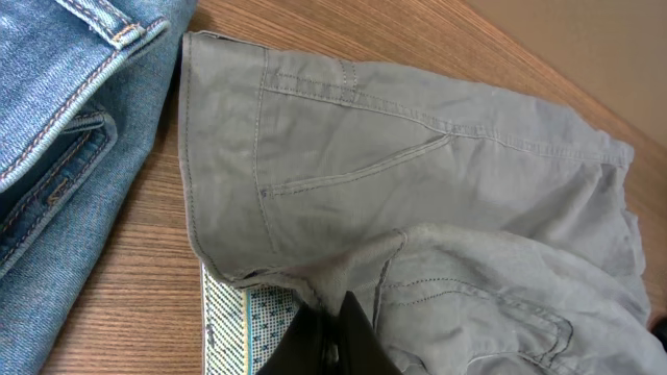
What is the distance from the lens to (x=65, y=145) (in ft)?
0.41

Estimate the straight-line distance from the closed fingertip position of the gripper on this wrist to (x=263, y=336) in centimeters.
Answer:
7.3

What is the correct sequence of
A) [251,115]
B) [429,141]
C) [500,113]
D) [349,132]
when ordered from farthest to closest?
[500,113], [429,141], [349,132], [251,115]

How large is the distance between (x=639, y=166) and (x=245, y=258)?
52.8cm

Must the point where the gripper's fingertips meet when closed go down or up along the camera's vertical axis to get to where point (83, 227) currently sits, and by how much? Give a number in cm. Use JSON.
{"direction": "up", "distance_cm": 1.9}

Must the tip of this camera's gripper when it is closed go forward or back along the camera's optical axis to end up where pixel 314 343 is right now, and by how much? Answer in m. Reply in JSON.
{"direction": "back", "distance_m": 0.030}

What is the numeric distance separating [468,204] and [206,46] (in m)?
0.21

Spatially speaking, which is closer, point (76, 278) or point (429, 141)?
point (76, 278)

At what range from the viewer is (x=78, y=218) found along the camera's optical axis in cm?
12.5

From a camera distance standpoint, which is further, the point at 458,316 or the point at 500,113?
the point at 500,113

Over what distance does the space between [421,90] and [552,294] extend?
17.9 cm

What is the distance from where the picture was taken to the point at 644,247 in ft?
1.35

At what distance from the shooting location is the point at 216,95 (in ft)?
0.56

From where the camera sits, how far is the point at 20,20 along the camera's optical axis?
3.87 inches

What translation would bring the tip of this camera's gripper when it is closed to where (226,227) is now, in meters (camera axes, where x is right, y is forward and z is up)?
(-0.052, 0.072, 0.014)

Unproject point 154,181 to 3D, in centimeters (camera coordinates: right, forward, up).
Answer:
(-8.3, 15.5, 0.3)

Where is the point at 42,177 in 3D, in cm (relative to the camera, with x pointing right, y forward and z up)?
(-10.4, 11.8, 0.4)

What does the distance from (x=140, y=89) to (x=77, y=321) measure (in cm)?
9.7

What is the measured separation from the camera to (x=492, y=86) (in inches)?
11.59

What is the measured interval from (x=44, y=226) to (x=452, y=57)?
28.4 centimetres

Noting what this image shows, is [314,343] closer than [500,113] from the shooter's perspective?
Yes

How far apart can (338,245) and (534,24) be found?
28.6 cm

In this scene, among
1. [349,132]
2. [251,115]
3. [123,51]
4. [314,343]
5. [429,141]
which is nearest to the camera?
[314,343]

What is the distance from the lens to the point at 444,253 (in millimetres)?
225

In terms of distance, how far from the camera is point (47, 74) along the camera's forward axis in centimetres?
9.8

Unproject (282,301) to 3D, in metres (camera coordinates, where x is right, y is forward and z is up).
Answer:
(-0.024, 0.156, -0.052)

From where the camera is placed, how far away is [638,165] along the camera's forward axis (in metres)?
0.44
